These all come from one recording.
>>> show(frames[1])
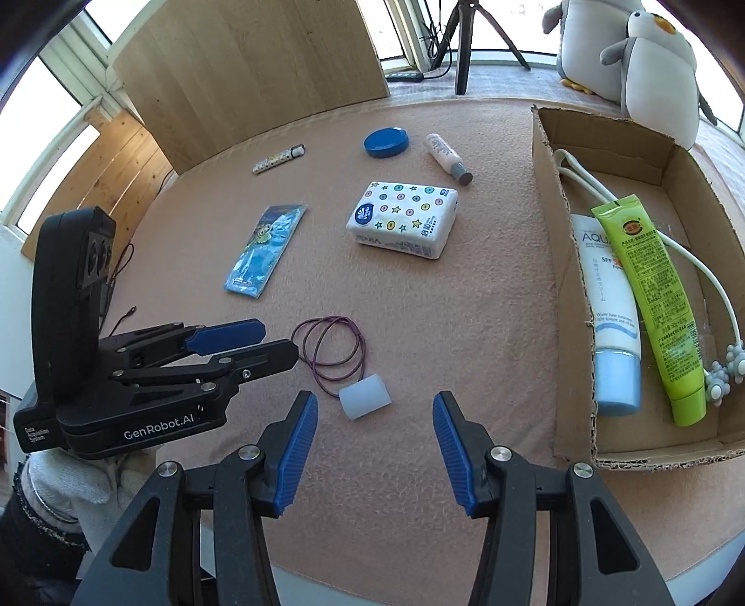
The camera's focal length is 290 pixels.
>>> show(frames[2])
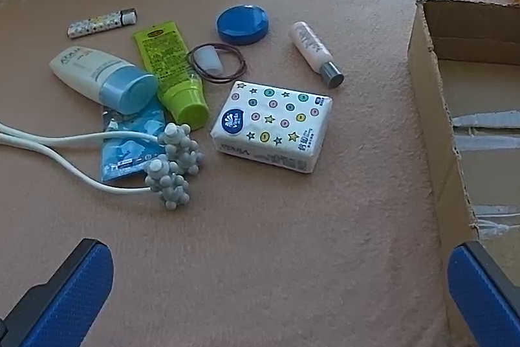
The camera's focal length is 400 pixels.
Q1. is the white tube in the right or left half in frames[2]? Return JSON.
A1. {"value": "left"}

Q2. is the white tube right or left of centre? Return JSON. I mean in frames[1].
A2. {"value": "right"}

